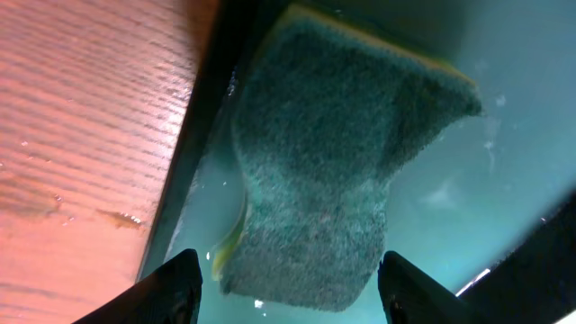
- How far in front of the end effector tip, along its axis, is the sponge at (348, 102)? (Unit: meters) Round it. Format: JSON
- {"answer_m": 0.02}
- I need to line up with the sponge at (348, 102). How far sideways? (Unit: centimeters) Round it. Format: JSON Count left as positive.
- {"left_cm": -2}
